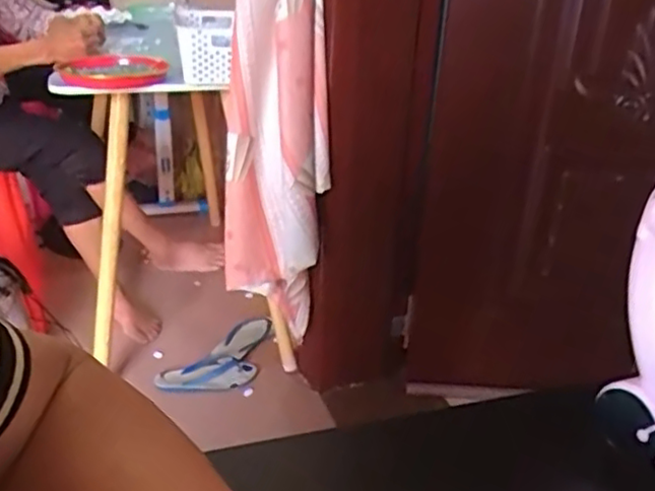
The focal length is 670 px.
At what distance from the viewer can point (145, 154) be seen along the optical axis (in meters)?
2.48

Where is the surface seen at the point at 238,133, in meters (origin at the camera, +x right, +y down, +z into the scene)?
(-0.175, -0.219, 1.311)

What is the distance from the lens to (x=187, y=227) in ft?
8.11

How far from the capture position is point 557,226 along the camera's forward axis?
57.48 inches

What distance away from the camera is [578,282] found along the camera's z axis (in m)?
1.49

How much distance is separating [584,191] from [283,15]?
676 mm

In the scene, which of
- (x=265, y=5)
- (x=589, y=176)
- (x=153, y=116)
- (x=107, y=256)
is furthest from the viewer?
(x=153, y=116)

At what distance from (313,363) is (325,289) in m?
0.24

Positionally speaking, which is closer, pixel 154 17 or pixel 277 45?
pixel 277 45

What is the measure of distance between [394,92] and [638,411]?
1127 mm

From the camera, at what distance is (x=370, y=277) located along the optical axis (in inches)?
68.37

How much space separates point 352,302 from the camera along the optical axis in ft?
5.88

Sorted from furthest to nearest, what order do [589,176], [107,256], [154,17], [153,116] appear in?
[153,116] → [154,17] → [107,256] → [589,176]

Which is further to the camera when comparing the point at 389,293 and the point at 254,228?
the point at 389,293

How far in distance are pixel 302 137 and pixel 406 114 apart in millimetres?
315

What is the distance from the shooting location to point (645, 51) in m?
1.33

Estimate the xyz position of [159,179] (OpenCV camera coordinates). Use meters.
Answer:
(-0.615, -0.244, 2.466)

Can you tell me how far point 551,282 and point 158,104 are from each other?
1.47 m

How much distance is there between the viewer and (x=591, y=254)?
55.57 inches

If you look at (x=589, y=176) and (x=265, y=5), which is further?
(x=589, y=176)

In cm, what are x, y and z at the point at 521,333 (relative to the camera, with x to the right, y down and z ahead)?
(48.5, 22.0, 168.0)

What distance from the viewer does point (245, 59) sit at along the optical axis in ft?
4.07

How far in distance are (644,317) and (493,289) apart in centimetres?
132.1
